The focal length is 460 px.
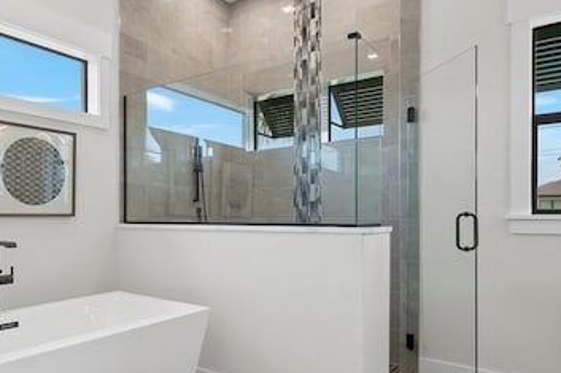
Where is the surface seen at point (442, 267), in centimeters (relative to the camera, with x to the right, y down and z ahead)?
(102, 53, 310)

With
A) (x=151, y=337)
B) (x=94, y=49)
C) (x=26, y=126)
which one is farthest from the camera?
(x=94, y=49)

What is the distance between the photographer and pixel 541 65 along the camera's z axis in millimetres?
3062

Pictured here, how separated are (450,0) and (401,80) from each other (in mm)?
570

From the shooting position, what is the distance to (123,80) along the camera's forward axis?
11.3 feet

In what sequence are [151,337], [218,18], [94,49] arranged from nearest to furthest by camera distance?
[151,337] < [94,49] < [218,18]

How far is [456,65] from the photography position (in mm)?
3037

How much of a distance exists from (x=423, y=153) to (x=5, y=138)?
270 centimetres

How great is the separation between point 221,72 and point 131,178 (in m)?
1.07

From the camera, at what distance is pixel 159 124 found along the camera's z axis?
344 cm

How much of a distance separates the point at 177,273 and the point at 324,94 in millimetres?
1522

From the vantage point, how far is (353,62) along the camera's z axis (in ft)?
9.78

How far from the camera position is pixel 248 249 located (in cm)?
268

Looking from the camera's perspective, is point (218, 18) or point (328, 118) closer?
point (328, 118)

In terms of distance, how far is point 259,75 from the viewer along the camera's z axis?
3.34 metres

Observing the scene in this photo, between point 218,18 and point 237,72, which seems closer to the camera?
point 237,72

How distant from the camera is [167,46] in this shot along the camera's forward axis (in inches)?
156

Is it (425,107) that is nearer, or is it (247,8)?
(425,107)

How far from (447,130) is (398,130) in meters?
0.40

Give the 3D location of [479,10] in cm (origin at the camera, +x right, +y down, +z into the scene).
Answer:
(123, -112, 320)

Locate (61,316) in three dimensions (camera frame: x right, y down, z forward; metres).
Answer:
(-1.27, 0.76, 2.45)

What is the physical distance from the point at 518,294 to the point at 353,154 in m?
1.32

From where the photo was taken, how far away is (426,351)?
10.5 ft
